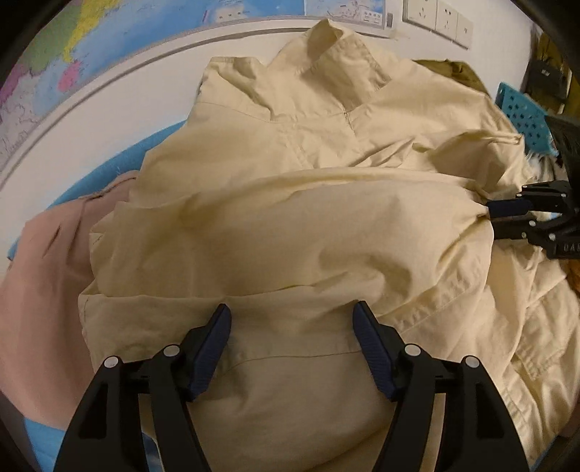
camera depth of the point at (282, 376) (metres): 0.09
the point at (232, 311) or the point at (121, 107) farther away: point at (121, 107)
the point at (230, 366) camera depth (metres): 0.09
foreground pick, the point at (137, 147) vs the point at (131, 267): point at (131, 267)
